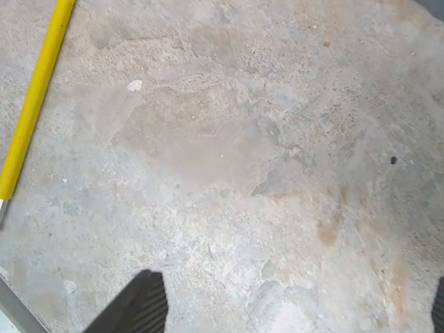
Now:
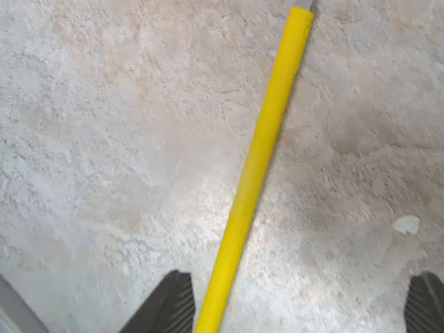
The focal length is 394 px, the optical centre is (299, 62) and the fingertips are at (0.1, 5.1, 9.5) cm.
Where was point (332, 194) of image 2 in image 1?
[93, 73]
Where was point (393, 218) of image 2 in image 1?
[127, 82]
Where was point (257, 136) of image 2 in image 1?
[47, 40]
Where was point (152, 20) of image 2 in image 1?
out of view
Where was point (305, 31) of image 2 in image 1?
out of view
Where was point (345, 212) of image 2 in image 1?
[100, 83]
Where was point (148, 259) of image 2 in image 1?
out of view
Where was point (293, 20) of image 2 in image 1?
out of view
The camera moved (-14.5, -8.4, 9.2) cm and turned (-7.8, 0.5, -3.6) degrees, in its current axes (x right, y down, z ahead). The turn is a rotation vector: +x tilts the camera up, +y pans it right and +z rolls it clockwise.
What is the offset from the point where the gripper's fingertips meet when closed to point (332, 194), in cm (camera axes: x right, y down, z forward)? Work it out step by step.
In image 1: (93, 73)
Lens distortion: small
Without the rotation = (93, 73) rotated by (7.8, -0.5, 3.6) degrees = (88, 6)
Disparity in x = 88 - 332 = -244 px
Pixels from centre = 88 - 299 = -211 px
Depth = (focal length × move right - pixels from centre × move ahead) / disparity = (394 × (-14.5) - (-211) × 9.2) / (-244) = (-5713 - (-1941.2)) / (-244) = -3771.8 / (-244) = 15.5 cm
Right of the camera ≈ 1.3 cm
Down from the camera ≈ 4.9 cm
From the fingertips = (right, down, depth) - fingertips = (1.3, 4.9, 15.5) - (0.1, 5.1, 9.5) = (1.2, -0.2, 6.0) cm
Would closing now pinch that exact spot? no
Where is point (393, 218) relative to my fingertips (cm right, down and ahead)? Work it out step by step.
In image 1: (127, 82)
Lens distortion: small
Without the rotation = (127, 82) rotated by (7.8, -0.5, 3.6) degrees = (123, 17)
Disparity in x = 123 - 393 = -270 px
Pixels from centre = 123 - 299 = -176 px
Depth = (focal length × move right - pixels from centre × move ahead) / disparity = (394 × (-14.5) - (-176) × 9.2) / (-270) = (-5713 - (-1619.2)) / (-270) = -4093.8 / (-270) = 15.2 cm
Right of the camera ≈ 3.6 cm
Down from the camera ≈ 5.6 cm
From the fingertips = (right, down, depth) - fingertips = (3.6, 5.6, 15.2) - (0.1, 5.1, 9.5) = (3.5, 0.5, 5.7) cm
Would closing now pinch that exact spot? no
